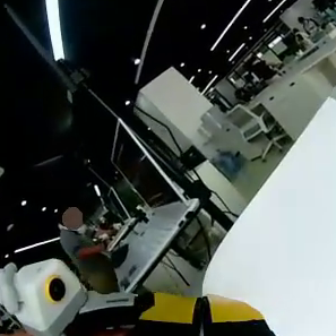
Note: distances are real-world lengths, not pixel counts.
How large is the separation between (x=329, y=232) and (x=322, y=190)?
0.124 meters

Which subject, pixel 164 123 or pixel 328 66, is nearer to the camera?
pixel 328 66

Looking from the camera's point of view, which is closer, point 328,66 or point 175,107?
point 328,66

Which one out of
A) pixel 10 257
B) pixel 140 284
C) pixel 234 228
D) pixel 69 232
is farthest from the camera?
pixel 10 257

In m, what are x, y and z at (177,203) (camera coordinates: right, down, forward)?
(0.024, 0.087, 0.572)

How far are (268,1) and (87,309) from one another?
20.622 feet

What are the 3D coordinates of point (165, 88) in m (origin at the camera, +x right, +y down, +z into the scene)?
(-0.073, -1.614, 4.694)

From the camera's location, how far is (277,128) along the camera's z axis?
3.048 m

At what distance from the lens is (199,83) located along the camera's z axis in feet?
17.895

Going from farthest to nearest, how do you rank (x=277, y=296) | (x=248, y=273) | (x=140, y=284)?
(x=140, y=284)
(x=248, y=273)
(x=277, y=296)

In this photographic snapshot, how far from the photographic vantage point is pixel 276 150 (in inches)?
125.22

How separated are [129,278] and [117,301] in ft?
0.901

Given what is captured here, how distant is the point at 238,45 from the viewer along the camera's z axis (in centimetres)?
514.0

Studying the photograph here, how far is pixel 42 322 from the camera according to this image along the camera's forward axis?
0.518 ft

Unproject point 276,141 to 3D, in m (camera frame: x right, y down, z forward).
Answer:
(1.511, -0.394, 3.110)

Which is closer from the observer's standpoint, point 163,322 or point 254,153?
point 163,322

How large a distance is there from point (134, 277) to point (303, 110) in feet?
8.435

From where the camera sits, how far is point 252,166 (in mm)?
3519

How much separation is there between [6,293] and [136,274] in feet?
1.091

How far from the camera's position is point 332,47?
1724mm

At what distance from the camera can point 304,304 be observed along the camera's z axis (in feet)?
0.701

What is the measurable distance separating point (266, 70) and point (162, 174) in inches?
193.34

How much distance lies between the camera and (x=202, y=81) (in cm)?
546.0
